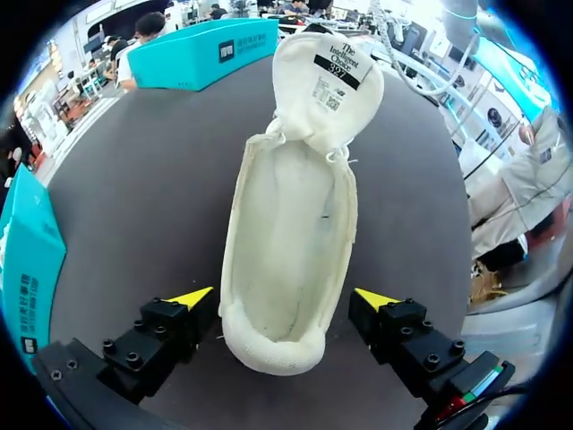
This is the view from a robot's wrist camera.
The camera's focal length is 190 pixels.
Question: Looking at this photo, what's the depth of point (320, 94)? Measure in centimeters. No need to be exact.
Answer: ~11 cm

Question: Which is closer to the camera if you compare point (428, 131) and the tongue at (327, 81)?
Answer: the tongue at (327, 81)

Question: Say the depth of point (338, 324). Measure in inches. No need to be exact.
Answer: ~7 in

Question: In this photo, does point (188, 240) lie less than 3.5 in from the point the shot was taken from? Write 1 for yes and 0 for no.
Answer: 0

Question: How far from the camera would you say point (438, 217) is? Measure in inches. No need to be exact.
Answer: ~10 in

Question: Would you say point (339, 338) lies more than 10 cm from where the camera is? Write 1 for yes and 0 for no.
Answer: 1

